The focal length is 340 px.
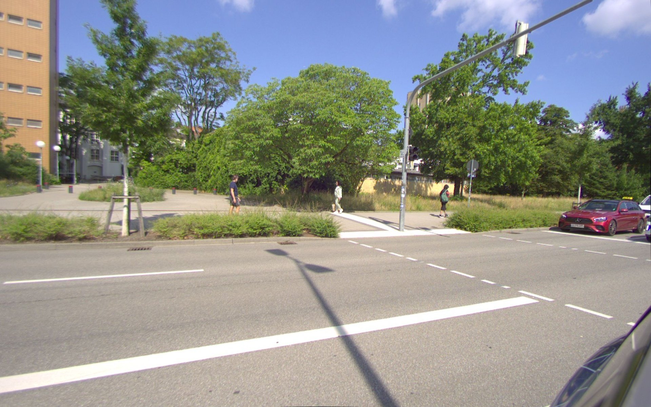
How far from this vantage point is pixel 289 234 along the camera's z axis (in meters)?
10.5

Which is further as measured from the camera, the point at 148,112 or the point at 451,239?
the point at 451,239

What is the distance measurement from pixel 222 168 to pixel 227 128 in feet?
23.1

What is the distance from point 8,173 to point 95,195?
13.6 meters

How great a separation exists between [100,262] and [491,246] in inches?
391

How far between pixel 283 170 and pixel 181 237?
19681 millimetres

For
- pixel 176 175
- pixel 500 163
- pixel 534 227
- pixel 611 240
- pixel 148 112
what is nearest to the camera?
pixel 148 112

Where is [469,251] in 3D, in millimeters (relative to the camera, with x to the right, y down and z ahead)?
(3936, 1321, 8919)

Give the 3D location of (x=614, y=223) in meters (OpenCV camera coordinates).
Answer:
(12.07, 0.95, 13.86)

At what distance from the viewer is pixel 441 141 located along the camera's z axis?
2639 centimetres

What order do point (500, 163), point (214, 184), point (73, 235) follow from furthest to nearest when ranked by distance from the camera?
point (214, 184), point (500, 163), point (73, 235)

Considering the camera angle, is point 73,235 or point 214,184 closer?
point 73,235

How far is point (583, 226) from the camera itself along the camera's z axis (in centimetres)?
1428

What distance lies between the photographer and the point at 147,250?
810 centimetres

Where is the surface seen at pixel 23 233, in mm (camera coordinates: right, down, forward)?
(-6913, 749, 7831)

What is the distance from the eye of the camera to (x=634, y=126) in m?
48.2

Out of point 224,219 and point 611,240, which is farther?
point 611,240

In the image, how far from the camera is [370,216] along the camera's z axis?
1659 centimetres

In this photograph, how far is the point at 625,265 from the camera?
745 centimetres

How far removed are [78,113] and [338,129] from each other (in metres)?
9.75

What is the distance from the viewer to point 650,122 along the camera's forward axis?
163 ft

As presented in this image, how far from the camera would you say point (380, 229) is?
42.3ft

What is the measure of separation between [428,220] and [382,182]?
68.2 feet
